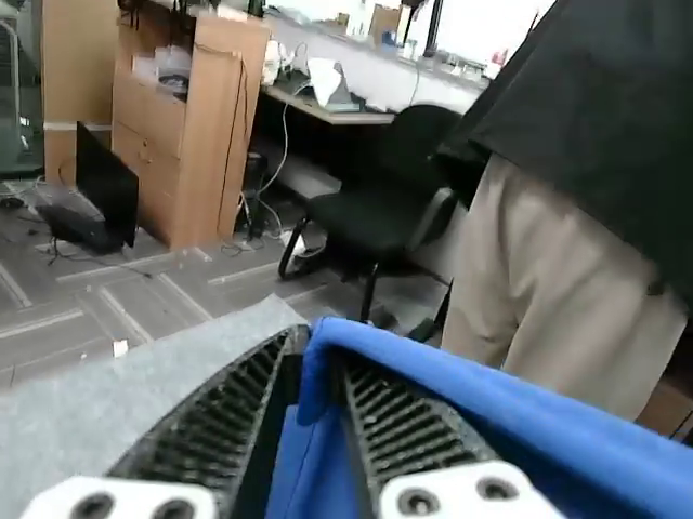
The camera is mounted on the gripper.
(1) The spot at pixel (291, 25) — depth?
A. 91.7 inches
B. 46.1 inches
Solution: A
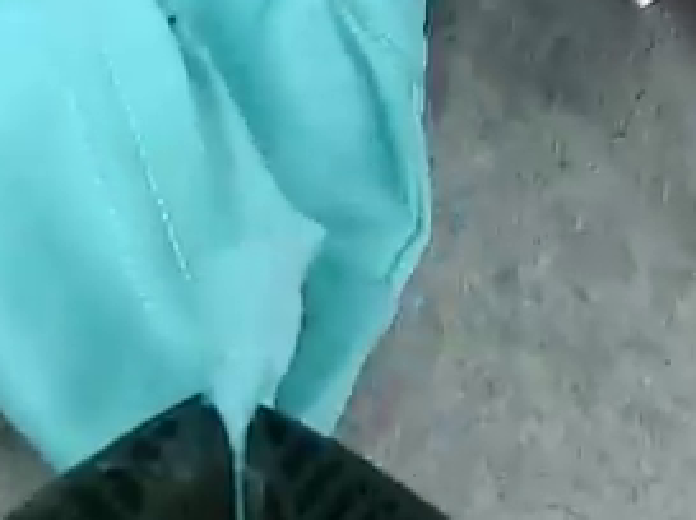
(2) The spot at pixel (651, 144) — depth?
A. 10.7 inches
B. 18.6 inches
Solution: A
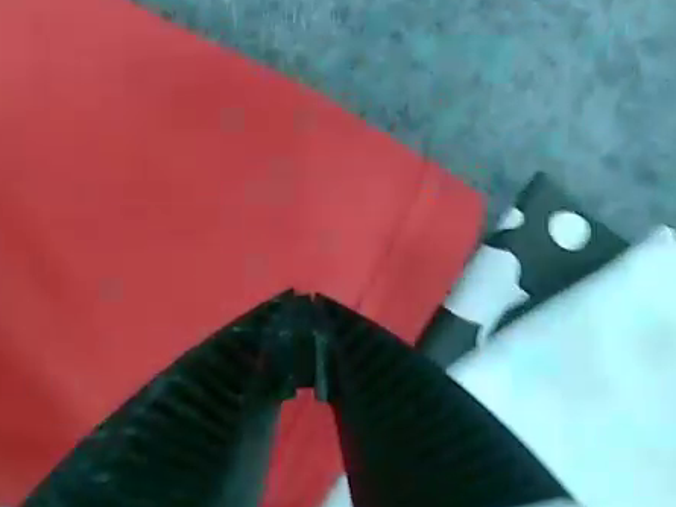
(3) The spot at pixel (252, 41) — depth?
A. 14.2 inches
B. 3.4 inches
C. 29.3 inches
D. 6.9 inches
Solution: D
